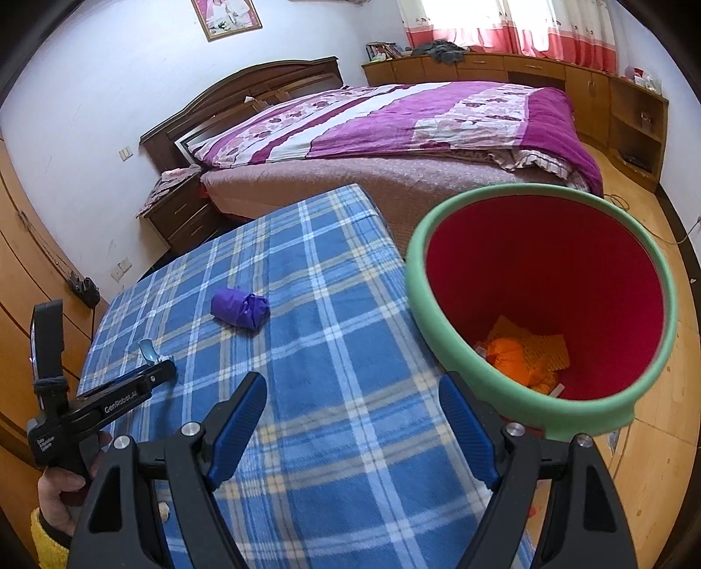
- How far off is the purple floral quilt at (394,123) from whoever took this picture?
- 25.5 in.
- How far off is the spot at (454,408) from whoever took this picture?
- 3.7 in.
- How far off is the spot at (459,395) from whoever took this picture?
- 3.7 in.
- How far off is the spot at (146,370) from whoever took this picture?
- 7.3 in.
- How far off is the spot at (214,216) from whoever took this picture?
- 61.2 in.
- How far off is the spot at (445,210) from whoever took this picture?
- 9.0 in.
